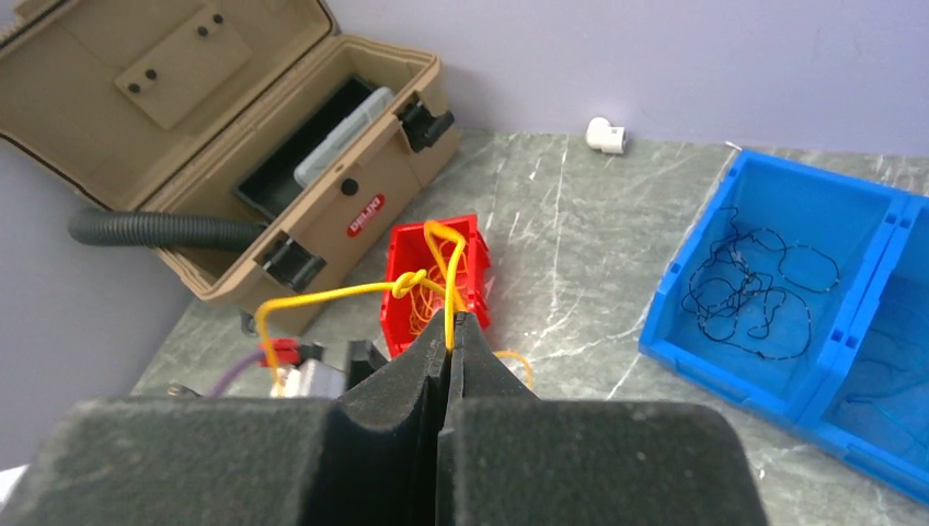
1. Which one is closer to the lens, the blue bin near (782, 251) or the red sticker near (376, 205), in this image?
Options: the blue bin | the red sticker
the blue bin
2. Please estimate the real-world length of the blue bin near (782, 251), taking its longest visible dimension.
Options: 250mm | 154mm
250mm
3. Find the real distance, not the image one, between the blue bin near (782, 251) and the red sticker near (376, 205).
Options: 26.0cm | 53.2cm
53.2cm
